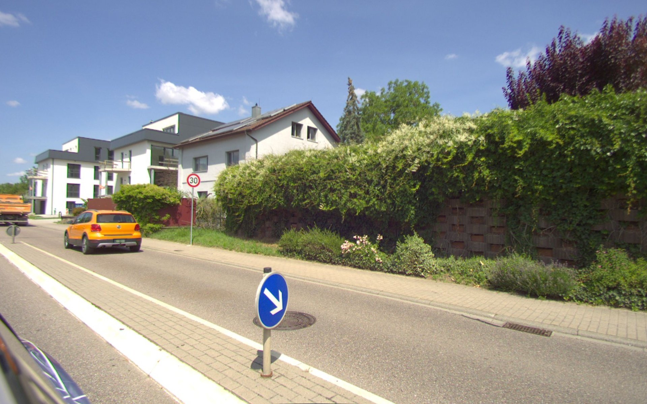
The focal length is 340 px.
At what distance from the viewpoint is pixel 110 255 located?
36.5 ft

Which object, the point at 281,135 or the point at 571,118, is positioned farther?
the point at 281,135

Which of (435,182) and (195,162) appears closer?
(435,182)

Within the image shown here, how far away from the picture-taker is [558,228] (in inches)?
270

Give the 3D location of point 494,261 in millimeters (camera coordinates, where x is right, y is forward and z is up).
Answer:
(3823, 7301, -1280)

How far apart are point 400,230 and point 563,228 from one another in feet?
12.0

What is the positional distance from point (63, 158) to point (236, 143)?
51.8m

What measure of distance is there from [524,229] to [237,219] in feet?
34.3

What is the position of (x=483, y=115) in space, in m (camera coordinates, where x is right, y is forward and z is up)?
(3.80, 7.74, 1.91)

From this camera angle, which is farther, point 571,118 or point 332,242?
point 332,242

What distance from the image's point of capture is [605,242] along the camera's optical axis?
20.8 feet

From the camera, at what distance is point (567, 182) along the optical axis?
6490 mm

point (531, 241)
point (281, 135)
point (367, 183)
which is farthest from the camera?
point (281, 135)

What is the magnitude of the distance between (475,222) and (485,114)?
252 centimetres

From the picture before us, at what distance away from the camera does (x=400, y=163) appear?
8307 millimetres

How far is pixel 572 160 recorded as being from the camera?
6.31 m

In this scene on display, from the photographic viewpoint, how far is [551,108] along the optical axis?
6938 millimetres

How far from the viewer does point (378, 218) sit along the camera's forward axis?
9.57 metres

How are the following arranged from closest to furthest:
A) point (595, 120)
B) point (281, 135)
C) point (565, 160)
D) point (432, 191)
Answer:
point (595, 120), point (565, 160), point (432, 191), point (281, 135)

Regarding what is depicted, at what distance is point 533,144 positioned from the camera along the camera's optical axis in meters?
6.62

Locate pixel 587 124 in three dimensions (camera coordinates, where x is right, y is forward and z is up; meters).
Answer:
(4.85, 6.06, 1.34)

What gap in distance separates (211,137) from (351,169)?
21134 mm

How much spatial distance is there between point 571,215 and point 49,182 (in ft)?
244
